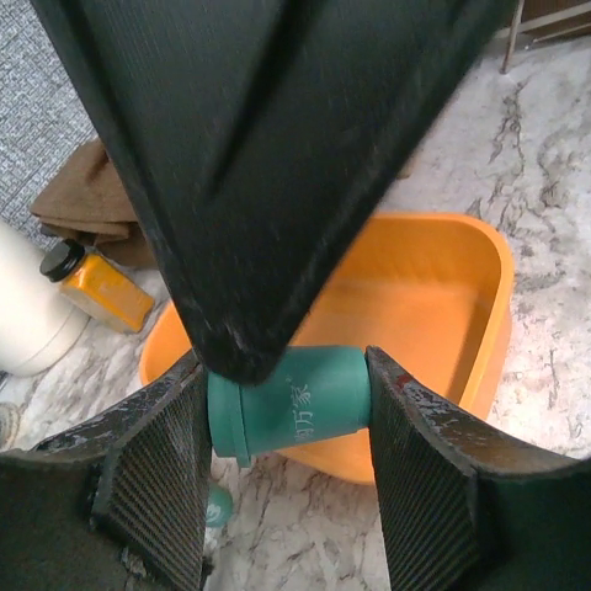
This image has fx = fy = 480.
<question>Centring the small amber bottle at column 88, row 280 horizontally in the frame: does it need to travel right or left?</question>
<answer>right</answer>
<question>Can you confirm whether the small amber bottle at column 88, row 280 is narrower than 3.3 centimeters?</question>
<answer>no</answer>
